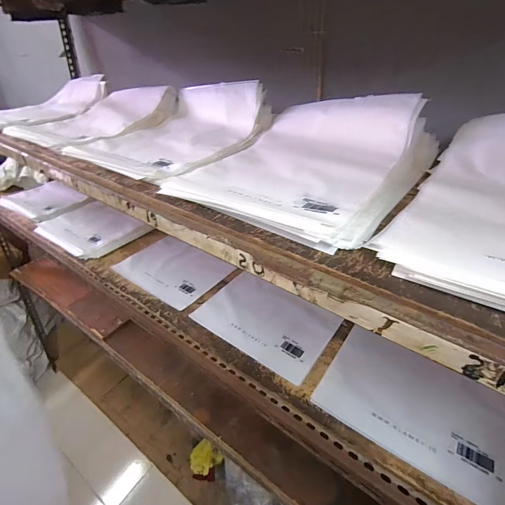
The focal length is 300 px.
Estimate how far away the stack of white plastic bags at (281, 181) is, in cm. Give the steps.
Opposite edges: (160, 185), (437, 155)
Actual size ≈ 47.0 cm
Size in pixels = √((437 - 160)² + (185 - 155)²) = 279 px
Distance = focal length × actual size / size in pixels = 300 × 47.0 / 279 = 50.5 cm
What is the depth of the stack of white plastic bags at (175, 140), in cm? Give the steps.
Opposite edges: (75, 158), (262, 83)
Actual size ≈ 45.1 cm
Size in pixels = √((262 - 75)² + (158 - 83)²) = 201 px
Distance = focal length × actual size / size in pixels = 300 × 45.1 / 201 = 67.3 cm
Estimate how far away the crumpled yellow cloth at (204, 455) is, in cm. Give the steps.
Opposite edges: (192, 473), (217, 449)
Actual size ≈ 15.4 cm
Size in pixels = √((217 - 192)² + (473 - 449)²) = 35 px
Distance = focal length × actual size / size in pixels = 300 × 15.4 / 35 = 132.0 cm
